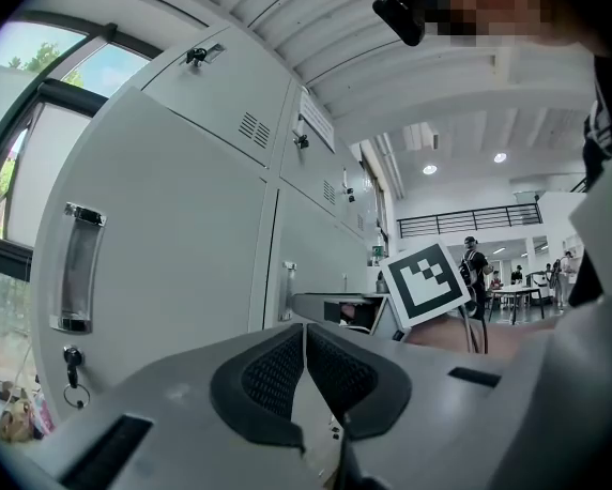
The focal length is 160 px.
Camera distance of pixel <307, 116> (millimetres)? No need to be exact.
Approximately 444mm.

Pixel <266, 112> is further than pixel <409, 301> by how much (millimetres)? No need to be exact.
Approximately 185mm.

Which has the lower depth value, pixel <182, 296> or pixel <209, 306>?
Pixel <182, 296>.

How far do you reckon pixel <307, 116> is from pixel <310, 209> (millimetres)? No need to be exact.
Approximately 330mm.

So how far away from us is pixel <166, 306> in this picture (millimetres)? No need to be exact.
Approximately 139mm.

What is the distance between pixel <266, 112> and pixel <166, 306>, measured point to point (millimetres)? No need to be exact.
Approximately 413mm.

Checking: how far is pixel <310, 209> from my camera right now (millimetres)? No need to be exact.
Approximately 404mm.

